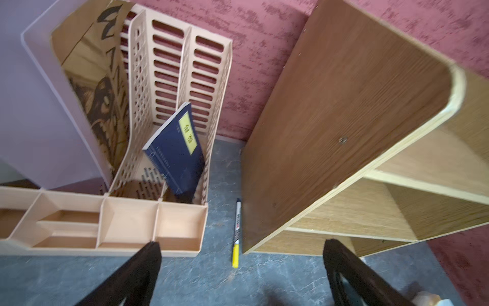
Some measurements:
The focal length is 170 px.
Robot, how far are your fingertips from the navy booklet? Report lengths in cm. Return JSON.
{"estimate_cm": 27.0}
